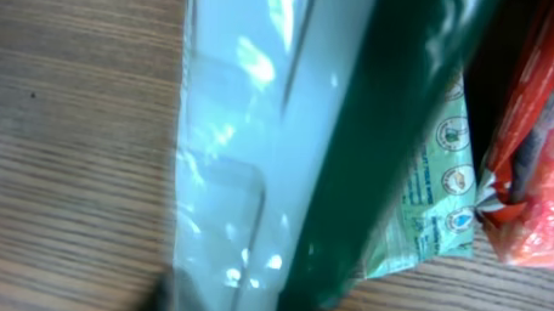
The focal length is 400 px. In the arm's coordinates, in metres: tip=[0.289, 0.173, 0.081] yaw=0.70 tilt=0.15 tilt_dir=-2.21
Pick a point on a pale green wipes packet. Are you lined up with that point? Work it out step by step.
Pale green wipes packet: pixel (427, 230)
Going straight down, the gripper lands at: (257, 132)
Gap right in the image ~ 0.063 m
Gap up in the image ~ -0.012 m
Image right, in the arm's axes = (cos(yaw), sin(yaw)) = (cos(0.70), sin(0.70)) = (0.765, 0.644)
Image up, in the arm's axes = (-sin(yaw), cos(yaw)) = (-0.644, 0.765)
Move = gap right * image right + gap up * image up = 0.063 * (0.765, 0.644) + (-0.012) * (-0.644, 0.765) = (0.056, 0.031) m
New position = tip + move = (0.289, 0.173) + (0.056, 0.031) = (0.345, 0.204) m
Distance to move = sqrt(0.056**2 + 0.031**2) = 0.064 m
Lined up (within 0.02 m)? 0.064 >= 0.02, so no
